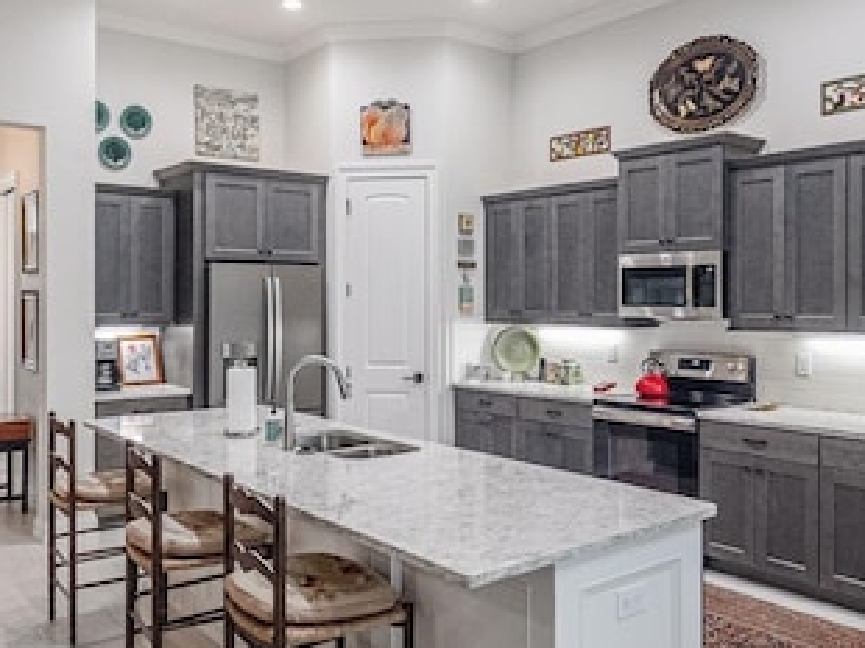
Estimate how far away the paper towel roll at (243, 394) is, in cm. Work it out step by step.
Edge pixels: (241, 361), (241, 437)
Actual size ≈ 32.2 cm
Size in pixels = 437 - 361 = 76 px
Focal length ≈ 850 px
Distance from the camera = focal length × actual size / size in pixels = 850 × 32.2 / 76 = 360.1 cm
